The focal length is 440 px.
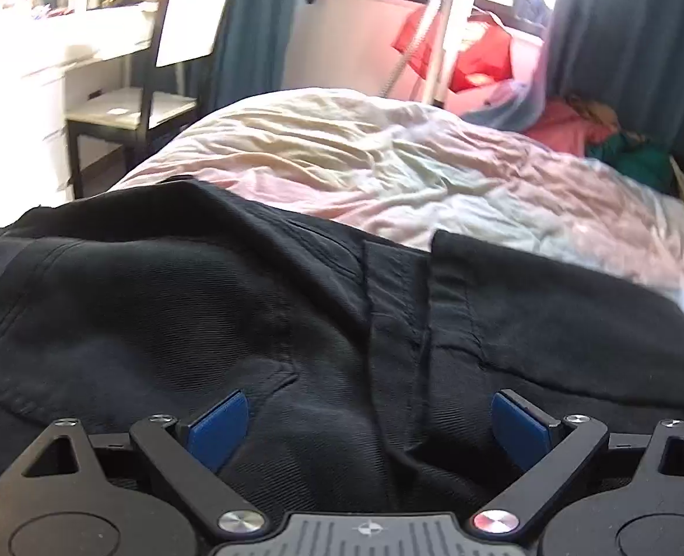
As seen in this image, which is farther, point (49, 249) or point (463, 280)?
point (463, 280)

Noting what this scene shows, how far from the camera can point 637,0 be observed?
3.849 feet

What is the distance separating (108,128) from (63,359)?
4.281ft

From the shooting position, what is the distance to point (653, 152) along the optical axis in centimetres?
113.5

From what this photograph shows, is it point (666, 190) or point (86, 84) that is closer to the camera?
point (666, 190)

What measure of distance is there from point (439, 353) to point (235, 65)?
5.876 feet

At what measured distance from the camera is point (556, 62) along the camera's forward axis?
1.284 meters

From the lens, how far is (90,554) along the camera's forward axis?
1.84 inches

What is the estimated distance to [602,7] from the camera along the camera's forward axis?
3.972ft

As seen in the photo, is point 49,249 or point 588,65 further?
point 588,65

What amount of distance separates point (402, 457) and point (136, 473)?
0.116m

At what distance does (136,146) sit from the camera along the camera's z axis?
121.5 cm

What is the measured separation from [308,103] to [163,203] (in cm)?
39.4

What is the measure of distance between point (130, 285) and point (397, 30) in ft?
5.677

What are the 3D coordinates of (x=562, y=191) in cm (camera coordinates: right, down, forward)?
(33.0, -13.3, 58.8)

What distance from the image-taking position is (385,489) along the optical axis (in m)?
0.159

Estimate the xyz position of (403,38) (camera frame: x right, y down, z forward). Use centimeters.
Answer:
(20.2, -84.5, 135.6)

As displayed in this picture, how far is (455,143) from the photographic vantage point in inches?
23.64

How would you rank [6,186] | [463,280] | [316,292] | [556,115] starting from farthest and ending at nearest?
[556,115] > [6,186] > [463,280] > [316,292]

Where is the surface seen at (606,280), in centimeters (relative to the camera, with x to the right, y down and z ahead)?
(22.0, 0.0, 31.6)

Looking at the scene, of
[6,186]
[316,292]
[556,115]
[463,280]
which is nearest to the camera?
[316,292]

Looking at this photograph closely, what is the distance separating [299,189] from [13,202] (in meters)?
0.959

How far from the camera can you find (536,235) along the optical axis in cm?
47.5
